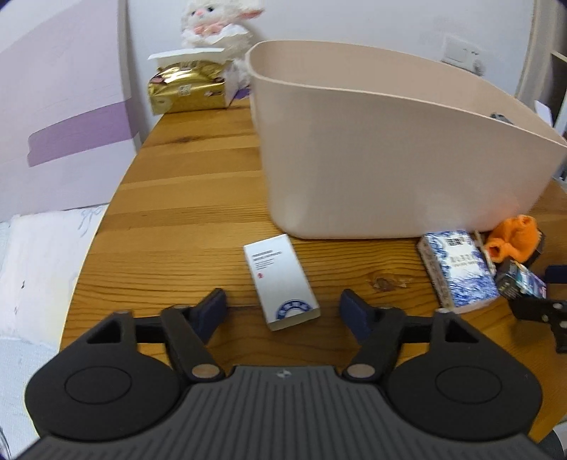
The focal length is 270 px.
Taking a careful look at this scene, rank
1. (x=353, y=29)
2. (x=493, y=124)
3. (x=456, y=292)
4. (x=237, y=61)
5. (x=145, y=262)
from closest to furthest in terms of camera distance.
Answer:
1. (x=493, y=124)
2. (x=456, y=292)
3. (x=145, y=262)
4. (x=237, y=61)
5. (x=353, y=29)

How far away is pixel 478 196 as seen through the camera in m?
0.154

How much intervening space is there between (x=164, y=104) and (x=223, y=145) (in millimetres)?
171

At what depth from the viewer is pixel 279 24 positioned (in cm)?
45.5

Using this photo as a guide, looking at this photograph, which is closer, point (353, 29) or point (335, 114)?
point (335, 114)

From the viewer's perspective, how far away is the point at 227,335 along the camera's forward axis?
0.150 meters

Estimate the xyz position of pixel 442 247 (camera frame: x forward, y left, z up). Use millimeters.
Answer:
(168, -114, -12)

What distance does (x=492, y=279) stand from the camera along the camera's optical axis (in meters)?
0.164

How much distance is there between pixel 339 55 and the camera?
0.816 ft

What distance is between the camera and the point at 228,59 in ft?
1.293

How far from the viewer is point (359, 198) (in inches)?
6.16

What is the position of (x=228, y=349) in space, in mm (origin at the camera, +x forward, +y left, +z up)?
(144, 34, -71)

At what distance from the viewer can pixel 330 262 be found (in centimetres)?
18.8

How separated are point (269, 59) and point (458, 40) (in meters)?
0.648

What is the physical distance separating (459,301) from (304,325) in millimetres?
103

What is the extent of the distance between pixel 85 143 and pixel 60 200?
221 millimetres

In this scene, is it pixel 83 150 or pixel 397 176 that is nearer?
pixel 397 176

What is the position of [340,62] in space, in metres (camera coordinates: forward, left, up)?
(0.254, -0.063, 0.194)

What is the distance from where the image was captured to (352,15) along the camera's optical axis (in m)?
0.445

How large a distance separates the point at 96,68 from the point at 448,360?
2.209 feet

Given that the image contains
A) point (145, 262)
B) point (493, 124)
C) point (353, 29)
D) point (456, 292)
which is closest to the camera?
point (493, 124)

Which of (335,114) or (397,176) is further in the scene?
(397,176)

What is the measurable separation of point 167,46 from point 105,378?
2.134 ft
